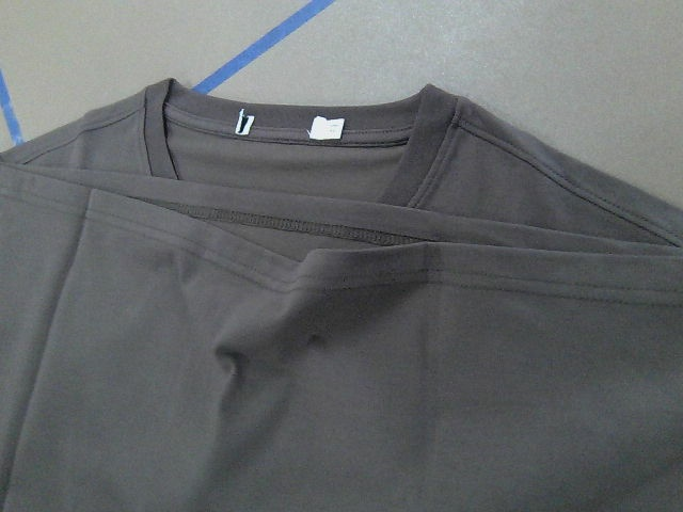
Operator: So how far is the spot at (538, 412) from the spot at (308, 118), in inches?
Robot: 7.7 in
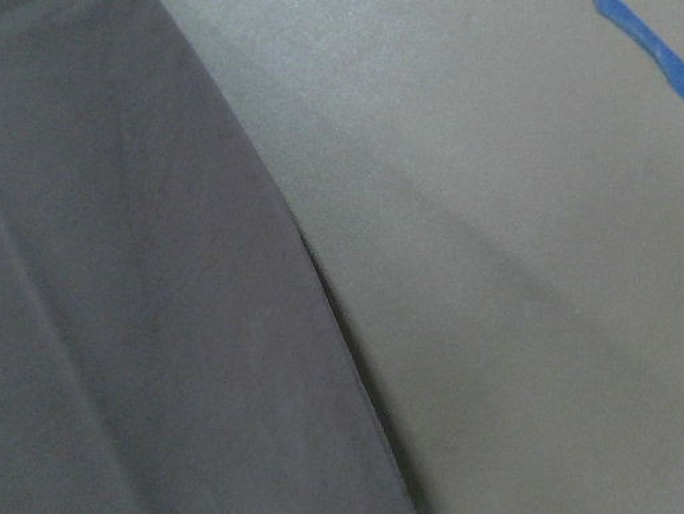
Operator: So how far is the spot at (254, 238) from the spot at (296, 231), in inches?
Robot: 0.7 in
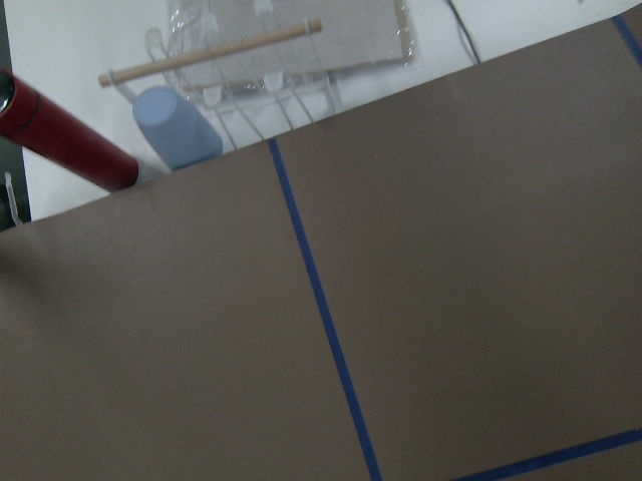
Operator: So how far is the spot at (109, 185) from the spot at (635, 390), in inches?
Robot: 24.7 in
